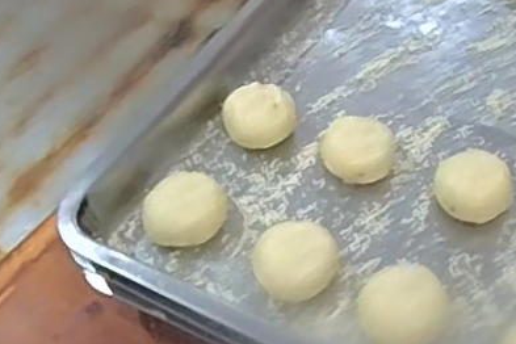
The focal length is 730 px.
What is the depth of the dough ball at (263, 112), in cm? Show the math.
Opposite edges: (221, 116), (297, 116)
Physical size ≈ 5.6 cm
Size in the image = 297 - 221 = 76 px
Depth = focal length × physical size / size in the image = 730 × 5.6 / 76 = 53.8 cm
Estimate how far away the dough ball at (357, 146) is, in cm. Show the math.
Opposite edges: (318, 148), (396, 148)
Physical size ≈ 5.5 cm
Size in the image = 396 - 318 = 78 px
Depth = focal length × physical size / size in the image = 730 × 5.5 / 78 = 51.5 cm
